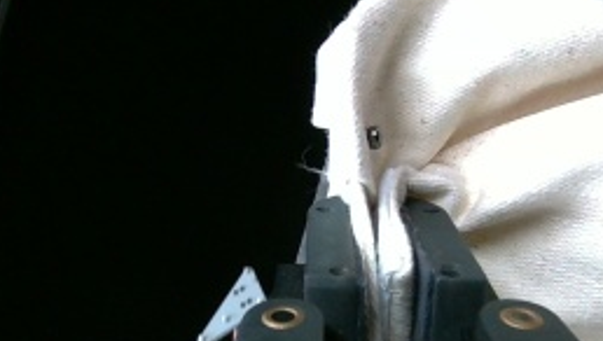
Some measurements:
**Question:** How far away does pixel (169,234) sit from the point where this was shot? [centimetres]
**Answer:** 132.5 cm

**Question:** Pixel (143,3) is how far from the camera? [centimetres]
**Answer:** 124.1 cm

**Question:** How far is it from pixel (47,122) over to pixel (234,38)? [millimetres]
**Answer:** 519 mm

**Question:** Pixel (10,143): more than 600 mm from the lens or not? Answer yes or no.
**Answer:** yes

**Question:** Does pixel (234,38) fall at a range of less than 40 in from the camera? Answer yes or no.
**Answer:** no

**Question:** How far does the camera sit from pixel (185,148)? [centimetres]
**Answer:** 133.3 cm

